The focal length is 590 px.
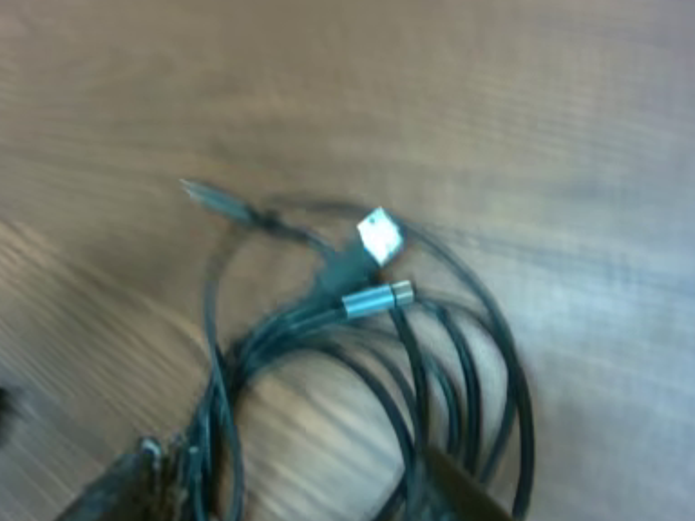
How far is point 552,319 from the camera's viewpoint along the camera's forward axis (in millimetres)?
225

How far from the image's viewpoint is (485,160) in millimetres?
247

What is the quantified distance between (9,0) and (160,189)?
0.21 metres

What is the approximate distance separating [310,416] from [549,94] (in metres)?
0.17

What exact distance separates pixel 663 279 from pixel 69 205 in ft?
0.96

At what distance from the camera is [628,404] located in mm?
211

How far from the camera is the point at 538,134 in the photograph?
243 millimetres

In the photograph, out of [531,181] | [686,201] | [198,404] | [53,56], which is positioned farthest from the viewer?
[53,56]

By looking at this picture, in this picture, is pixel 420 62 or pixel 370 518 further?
pixel 420 62

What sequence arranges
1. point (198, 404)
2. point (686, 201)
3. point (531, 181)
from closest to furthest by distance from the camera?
point (686, 201)
point (531, 181)
point (198, 404)

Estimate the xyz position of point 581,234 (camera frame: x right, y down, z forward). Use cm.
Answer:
(8.8, -1.0, 22.8)

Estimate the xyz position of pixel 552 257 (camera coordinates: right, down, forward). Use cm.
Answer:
(7.7, -0.1, 23.0)

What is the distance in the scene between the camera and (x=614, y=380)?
0.21 m

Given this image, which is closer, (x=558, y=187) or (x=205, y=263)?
(x=558, y=187)

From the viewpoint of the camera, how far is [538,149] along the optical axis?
24.1 centimetres

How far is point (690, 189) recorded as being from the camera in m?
0.22

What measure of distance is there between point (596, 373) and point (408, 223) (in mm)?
92

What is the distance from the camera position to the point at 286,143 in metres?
0.28

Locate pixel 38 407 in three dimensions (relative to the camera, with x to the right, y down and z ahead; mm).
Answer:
(-163, 78, 298)

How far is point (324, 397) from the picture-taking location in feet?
0.81

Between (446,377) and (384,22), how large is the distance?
0.545 ft

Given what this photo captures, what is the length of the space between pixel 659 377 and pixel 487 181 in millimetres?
95

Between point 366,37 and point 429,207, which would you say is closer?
point 429,207
